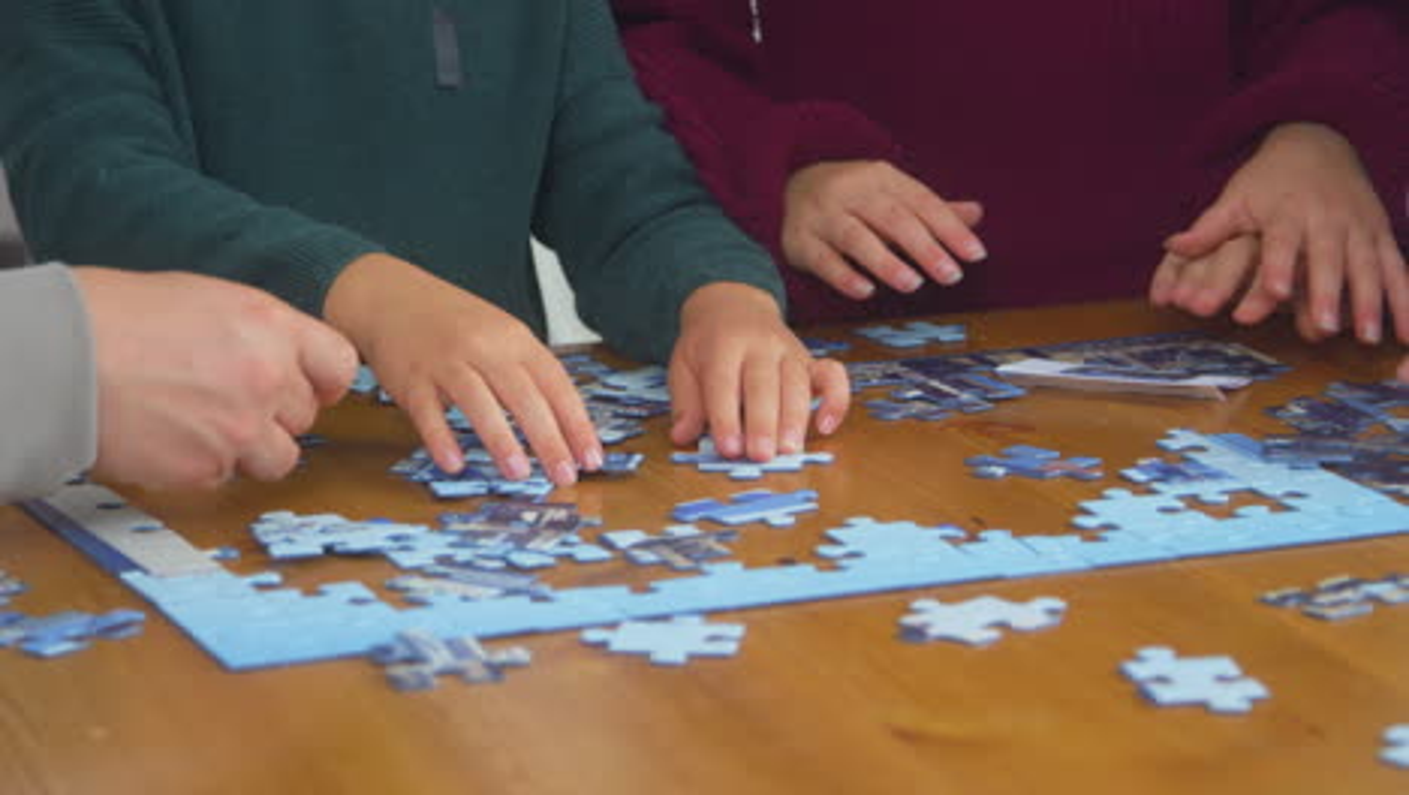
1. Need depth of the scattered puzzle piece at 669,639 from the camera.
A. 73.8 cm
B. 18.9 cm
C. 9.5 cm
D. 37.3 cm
A
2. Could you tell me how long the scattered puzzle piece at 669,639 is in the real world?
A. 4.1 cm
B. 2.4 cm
A
